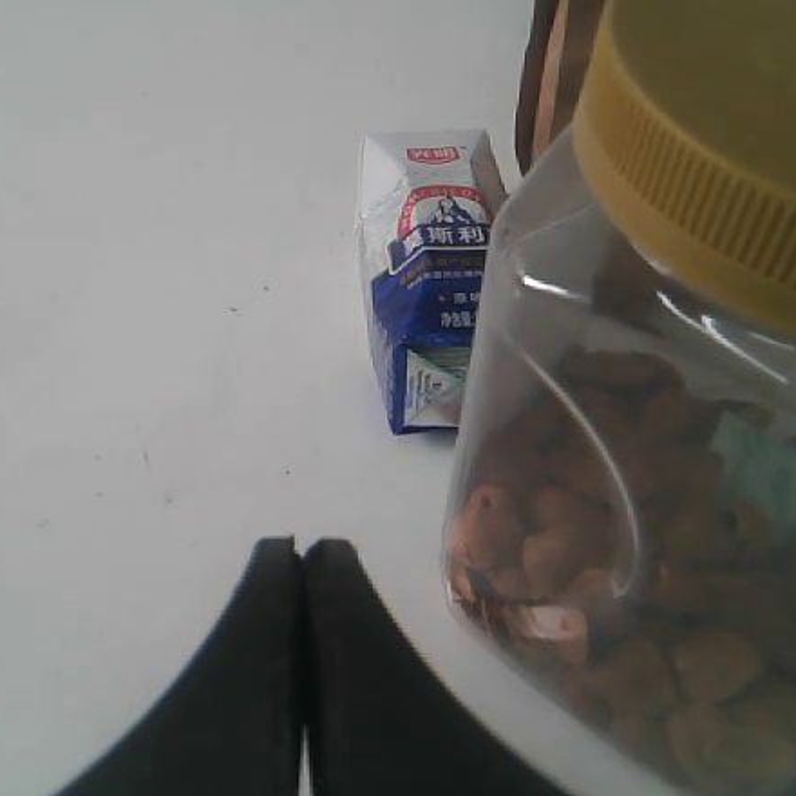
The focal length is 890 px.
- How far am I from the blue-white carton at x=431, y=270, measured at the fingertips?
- Approximately 152 mm.
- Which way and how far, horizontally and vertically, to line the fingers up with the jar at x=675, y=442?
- Right: 57 mm, up: 13 mm.
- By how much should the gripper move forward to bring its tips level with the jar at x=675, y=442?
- Approximately 23 mm.
